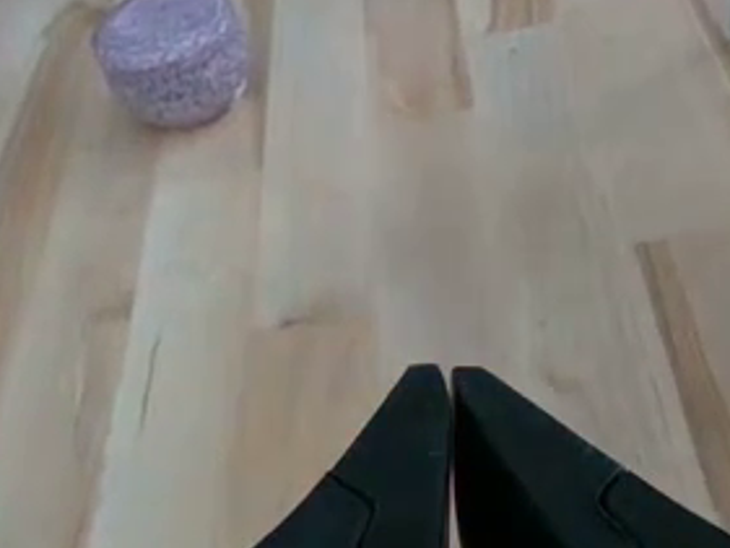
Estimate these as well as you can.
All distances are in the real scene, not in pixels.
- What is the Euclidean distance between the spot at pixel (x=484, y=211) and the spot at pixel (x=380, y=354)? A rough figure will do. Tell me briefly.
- About 7 centimeters, straight-line.
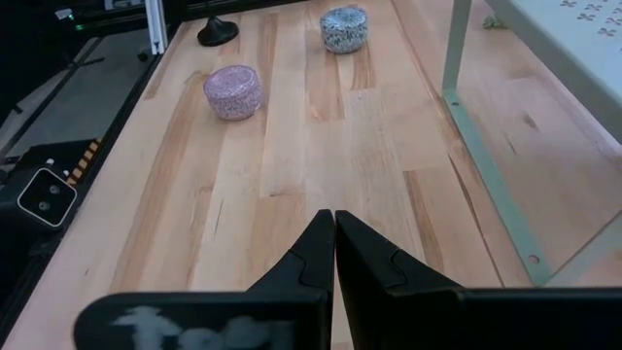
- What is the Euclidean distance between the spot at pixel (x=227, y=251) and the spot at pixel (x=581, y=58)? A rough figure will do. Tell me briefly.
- About 25 centimeters, straight-line.
